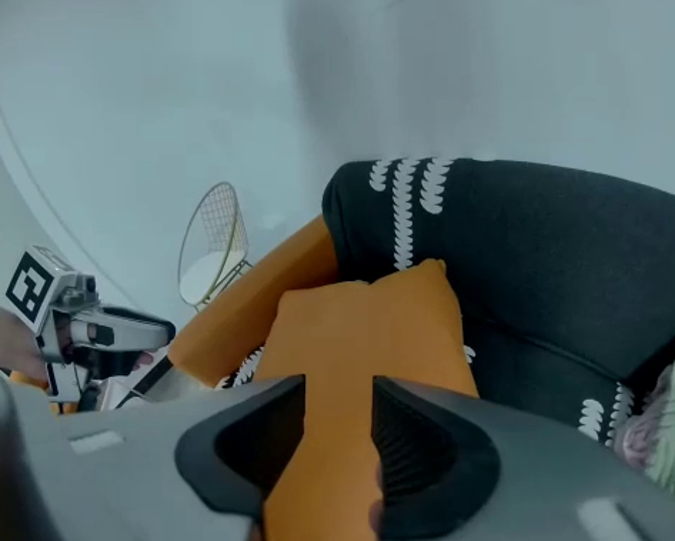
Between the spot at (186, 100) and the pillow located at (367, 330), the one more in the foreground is the pillow located at (367, 330).
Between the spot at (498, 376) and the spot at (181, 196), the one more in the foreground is the spot at (498, 376).
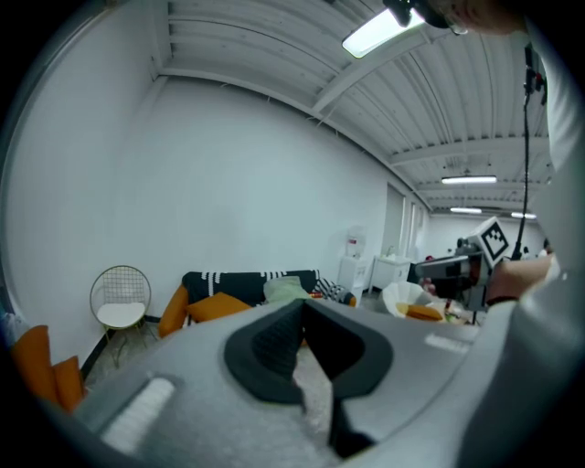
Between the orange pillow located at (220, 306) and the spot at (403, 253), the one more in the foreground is the orange pillow located at (220, 306).
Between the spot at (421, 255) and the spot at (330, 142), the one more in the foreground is the spot at (330, 142).
